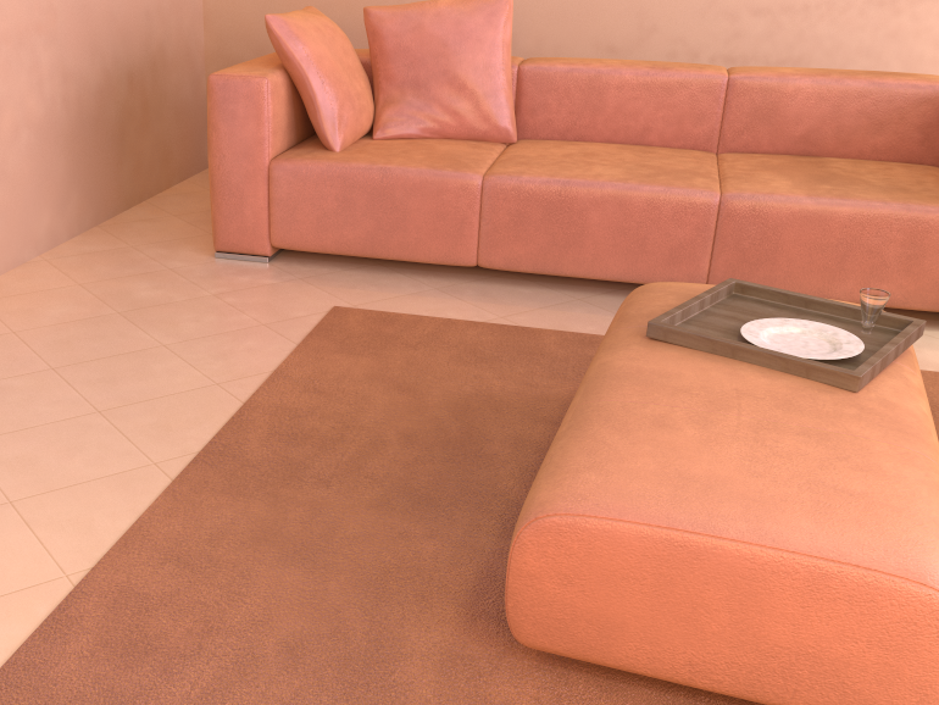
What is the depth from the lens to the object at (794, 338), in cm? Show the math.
Edges: (741, 326), (863, 350)
Actual size across the view ≈ 25.9 cm
Size in the image = √((863 − 741)² + (350 − 326)²) = 124 px
Focal length ≈ 1080 px
Depth = focal length × actual size / size in the image = 1080 × 25.9 / 124 = 225.6 cm
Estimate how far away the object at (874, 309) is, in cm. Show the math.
Edges: (869, 287), (869, 331)
Actual size across the view ≈ 9.4 cm
Size in the image = 331 − 287 = 44 px
Depth = focal length × actual size / size in the image = 1080 × 9.4 / 44 = 230.7 cm
